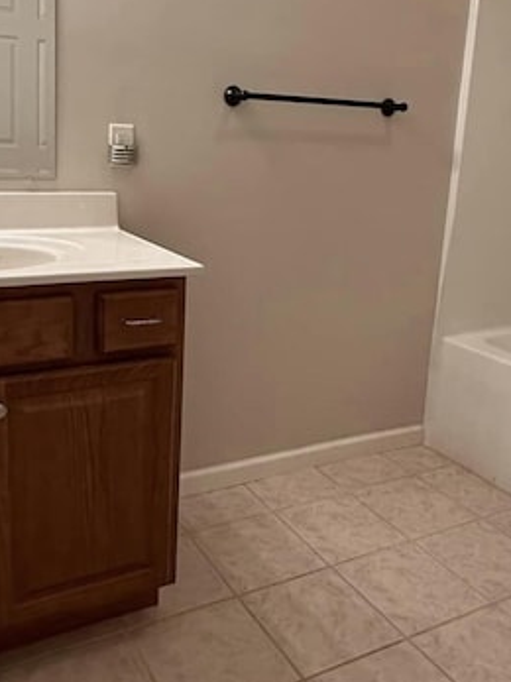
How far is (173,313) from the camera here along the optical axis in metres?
1.34

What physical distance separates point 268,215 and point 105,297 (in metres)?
0.82

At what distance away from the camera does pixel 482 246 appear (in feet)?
7.87

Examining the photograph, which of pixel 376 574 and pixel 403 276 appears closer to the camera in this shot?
pixel 376 574

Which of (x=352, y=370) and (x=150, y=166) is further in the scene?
(x=352, y=370)

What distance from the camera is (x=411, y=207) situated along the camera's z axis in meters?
2.22

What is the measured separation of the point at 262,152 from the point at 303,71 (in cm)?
26

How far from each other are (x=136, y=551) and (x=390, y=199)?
1337mm

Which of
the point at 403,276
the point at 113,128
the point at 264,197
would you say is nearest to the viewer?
the point at 113,128

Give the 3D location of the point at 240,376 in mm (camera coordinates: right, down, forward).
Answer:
(-52, 93, 2074)

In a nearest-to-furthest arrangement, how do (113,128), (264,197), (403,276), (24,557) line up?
1. (24,557)
2. (113,128)
3. (264,197)
4. (403,276)

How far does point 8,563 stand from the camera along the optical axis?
1.30 m

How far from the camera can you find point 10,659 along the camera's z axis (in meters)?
1.44

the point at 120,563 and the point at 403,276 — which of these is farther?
the point at 403,276

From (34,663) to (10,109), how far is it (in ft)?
3.99

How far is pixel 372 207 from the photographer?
214 centimetres

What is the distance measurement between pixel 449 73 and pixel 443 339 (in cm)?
90

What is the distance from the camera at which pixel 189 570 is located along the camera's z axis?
1761 mm

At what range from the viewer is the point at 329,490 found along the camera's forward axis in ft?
7.19

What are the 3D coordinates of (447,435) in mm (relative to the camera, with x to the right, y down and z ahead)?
(664, 312, 2464)

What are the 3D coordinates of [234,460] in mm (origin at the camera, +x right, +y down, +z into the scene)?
(-73, 359, 2158)

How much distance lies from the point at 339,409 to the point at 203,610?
89 cm

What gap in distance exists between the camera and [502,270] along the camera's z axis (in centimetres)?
248
